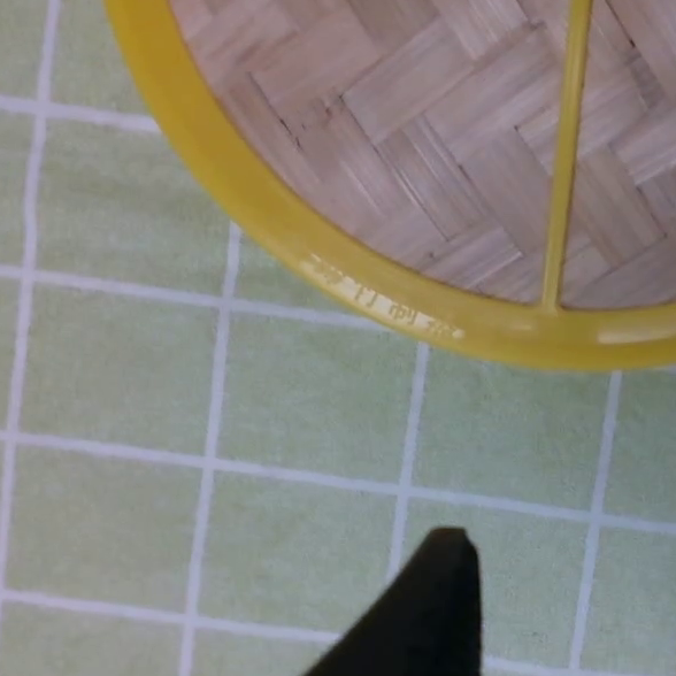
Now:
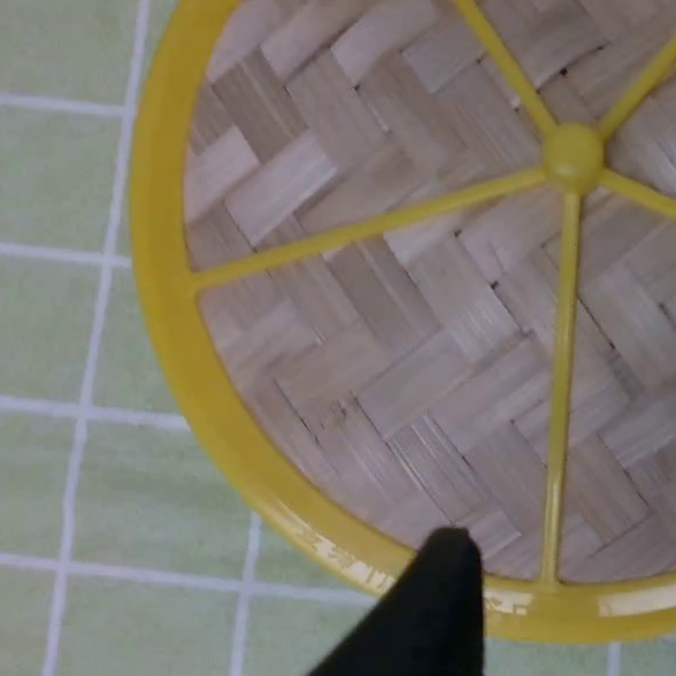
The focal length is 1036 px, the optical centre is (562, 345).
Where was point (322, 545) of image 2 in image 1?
[307, 260]
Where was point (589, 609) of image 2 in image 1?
[591, 337]
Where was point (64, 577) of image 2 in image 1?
[30, 287]
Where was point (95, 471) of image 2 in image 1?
[57, 173]
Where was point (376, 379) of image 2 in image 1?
[364, 77]
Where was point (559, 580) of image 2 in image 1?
[561, 305]
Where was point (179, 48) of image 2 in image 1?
out of view
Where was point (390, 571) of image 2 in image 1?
[380, 289]
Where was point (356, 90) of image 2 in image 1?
out of view
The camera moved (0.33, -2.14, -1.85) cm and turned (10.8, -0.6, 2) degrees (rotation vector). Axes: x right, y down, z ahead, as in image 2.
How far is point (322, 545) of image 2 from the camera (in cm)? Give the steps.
In image 1: (307, 260)
Lens distortion: small
With the camera's turn undone = (307, 260) rotated by (-10.8, 0.6, -2) degrees = (318, 465)
Shift in y = 465 - 545 = -80 px
Pixels from centre = 465 - 345 = 120 px
Depth = (focal length · move down - pixels from centre · move ahead) / shift = (1036 · (-2.14) - 120 · (-1.85)) / (-80) = (-2217.04 - (-222)) / (-80) = -1995.04 / (-80) = 24.9 cm
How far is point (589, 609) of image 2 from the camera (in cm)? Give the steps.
In image 1: (591, 337)
Lens distortion: small
With the camera's turn undone = (591, 337) rotated by (-10.8, 0.6, -2) degrees = (606, 533)
Shift in y = 533 - 609 = -76 px
Pixels from centre = 533 - 345 = 188 px
Depth = (focal length · move down - pixels from centre · move ahead) / shift = (1036 · (-2.14) - 188 · (-1.85)) / (-76) = (-2217.04 - (-347.8)) / (-76) = -1869.24 / (-76) = 24.6 cm
